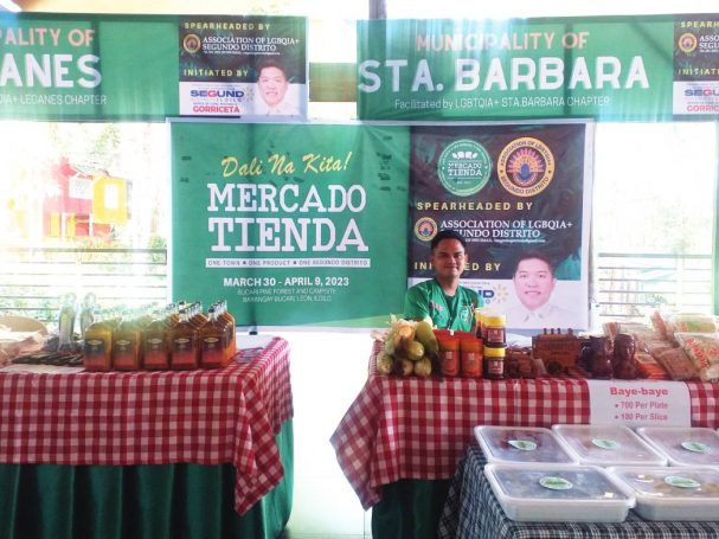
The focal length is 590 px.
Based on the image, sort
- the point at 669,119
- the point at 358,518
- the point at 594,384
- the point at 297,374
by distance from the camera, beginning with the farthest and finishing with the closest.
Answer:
the point at 297,374 > the point at 669,119 > the point at 358,518 > the point at 594,384

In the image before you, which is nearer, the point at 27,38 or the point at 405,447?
the point at 405,447

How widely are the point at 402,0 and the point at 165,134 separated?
7.13ft

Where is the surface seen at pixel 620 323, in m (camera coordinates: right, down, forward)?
(1.21, 0.25, 2.76)

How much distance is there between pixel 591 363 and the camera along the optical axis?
2462 millimetres

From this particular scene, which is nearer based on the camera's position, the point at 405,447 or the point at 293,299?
the point at 405,447

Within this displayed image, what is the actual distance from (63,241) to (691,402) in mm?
4749

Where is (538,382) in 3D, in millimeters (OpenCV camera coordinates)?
(701, 441, 2335)

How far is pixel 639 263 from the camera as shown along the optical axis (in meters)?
5.53

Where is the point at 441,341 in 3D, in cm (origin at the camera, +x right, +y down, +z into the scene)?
(33, 29, 240)

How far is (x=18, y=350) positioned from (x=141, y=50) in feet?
8.43

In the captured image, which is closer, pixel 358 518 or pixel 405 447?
pixel 405 447

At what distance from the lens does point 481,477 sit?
193 cm

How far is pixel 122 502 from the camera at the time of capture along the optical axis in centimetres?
241

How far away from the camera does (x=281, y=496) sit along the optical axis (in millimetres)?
2974

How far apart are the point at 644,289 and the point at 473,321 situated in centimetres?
223

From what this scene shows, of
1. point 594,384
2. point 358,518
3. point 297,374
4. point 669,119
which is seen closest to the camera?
point 594,384

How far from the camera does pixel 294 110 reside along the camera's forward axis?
4.38m

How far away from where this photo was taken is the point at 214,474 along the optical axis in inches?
94.2

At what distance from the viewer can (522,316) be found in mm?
4434

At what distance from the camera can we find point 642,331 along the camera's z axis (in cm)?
272

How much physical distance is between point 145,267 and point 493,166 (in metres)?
3.17

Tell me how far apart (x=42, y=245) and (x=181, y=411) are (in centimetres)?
345
